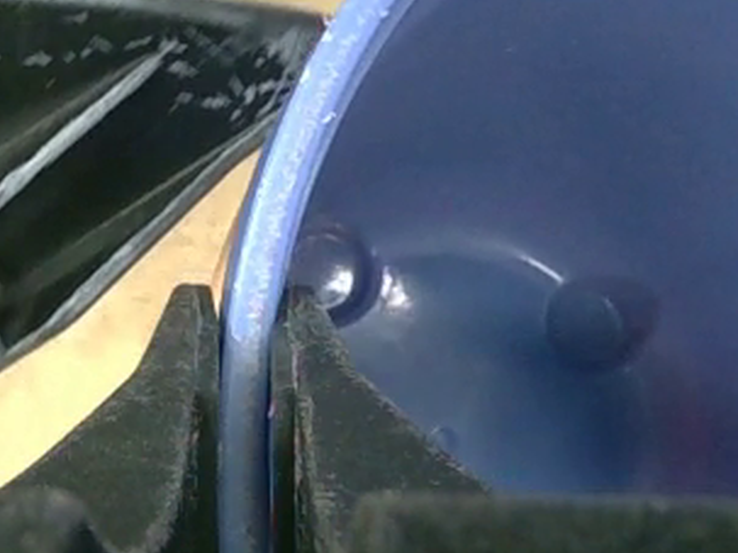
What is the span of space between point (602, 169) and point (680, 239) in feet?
0.079

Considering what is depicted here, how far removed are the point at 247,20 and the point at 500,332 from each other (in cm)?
9.8

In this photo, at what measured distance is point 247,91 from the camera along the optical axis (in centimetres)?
17.9

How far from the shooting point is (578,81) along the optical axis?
0.217 meters

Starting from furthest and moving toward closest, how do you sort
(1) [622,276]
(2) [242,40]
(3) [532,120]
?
(1) [622,276]
(3) [532,120]
(2) [242,40]

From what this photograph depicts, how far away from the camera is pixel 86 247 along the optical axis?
175 mm

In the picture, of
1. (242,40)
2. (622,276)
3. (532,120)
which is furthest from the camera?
(622,276)

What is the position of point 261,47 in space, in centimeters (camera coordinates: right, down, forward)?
(-1.9, -3.9, 17.8)

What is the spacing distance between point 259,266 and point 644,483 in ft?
0.485

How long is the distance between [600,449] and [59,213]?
0.133 m

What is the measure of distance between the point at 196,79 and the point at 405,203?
0.212 ft

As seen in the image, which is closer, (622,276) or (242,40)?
(242,40)

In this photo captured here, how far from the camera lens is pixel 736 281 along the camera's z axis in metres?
0.238

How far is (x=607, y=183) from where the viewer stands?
0.234 meters

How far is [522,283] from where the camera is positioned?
243mm

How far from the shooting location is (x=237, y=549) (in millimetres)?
109

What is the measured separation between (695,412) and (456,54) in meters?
0.100

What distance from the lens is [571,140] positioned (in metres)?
0.227

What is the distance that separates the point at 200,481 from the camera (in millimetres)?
80

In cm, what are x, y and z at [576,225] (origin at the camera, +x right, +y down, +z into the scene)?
(4.5, -1.2, 24.0)

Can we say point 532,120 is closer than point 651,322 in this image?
Yes

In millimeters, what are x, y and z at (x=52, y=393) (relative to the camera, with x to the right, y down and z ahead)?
(-134, 49, 438)
